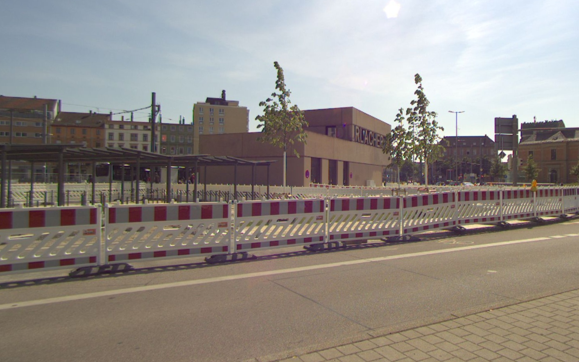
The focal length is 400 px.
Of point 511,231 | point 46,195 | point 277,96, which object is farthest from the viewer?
point 46,195

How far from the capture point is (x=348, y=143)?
34.4m

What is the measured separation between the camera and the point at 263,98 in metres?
14.9

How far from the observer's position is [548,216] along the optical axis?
529 inches

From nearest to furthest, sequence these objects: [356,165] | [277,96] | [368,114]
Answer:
[277,96]
[356,165]
[368,114]

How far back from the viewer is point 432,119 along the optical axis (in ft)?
55.2

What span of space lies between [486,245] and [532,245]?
0.97 metres

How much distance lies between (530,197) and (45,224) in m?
13.6

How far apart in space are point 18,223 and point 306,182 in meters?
21.6

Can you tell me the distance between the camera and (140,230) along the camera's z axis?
13064 millimetres

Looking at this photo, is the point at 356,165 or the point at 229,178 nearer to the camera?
the point at 229,178

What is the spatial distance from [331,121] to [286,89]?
20887mm

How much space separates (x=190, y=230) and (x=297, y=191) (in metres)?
12.0

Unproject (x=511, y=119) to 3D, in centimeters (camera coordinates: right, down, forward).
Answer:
(1650, -438, 2862)

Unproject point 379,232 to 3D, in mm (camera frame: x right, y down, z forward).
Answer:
(2192, 1198, 9726)

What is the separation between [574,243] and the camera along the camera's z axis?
324 inches

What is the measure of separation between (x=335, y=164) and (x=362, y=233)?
23.1m

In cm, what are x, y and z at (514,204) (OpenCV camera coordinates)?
(1229, 122, 2122)

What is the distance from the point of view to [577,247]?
7780 mm

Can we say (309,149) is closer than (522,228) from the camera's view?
No

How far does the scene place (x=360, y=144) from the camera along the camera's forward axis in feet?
122

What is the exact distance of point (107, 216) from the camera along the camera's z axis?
6950 millimetres

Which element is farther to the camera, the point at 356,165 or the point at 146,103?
the point at 356,165
